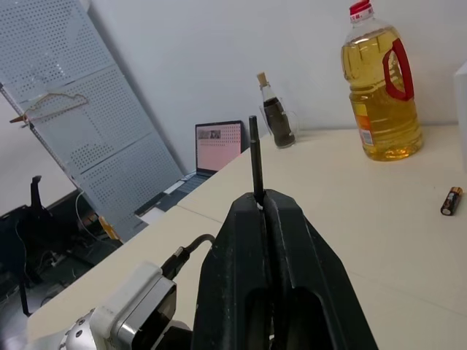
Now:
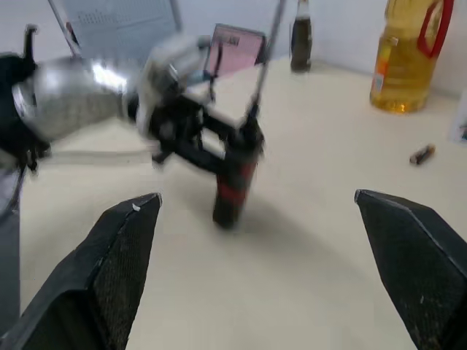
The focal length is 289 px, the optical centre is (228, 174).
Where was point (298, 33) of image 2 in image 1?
[271, 112]
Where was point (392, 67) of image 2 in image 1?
[374, 121]
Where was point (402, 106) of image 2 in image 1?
[401, 151]
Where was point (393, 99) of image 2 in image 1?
[389, 148]
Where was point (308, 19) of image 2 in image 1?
[275, 98]
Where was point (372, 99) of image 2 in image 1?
[367, 152]
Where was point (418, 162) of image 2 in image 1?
[451, 212]
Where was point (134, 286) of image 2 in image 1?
on the gripper
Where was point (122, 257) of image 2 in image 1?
on the gripper
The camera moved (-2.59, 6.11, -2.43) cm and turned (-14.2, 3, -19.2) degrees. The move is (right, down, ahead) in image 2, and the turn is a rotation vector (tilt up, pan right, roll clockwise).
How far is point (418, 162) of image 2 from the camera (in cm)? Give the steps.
Match in image 1: (451, 212)
Lens distortion: small
With the camera's turn undone = (451, 212) rotated by (14.2, -3, 19.2) degrees = (410, 206)
Parallax in y = 206 - 162 = 44 px
Pixels from centre = 206 - 174 = 32 px
Depth = (focal length * move down - pixels from centre * move ahead) / parallax = (289 * 6.11 - 32 * (-2.43)) / 44 = (1765.79 - (-77.76)) / 44 = 1843.55 / 44 = 41.9 cm
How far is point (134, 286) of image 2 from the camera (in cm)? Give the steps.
Match in image 1: it moves with the camera, so can't triangulate
Depth by eye ≈ 7.7 cm
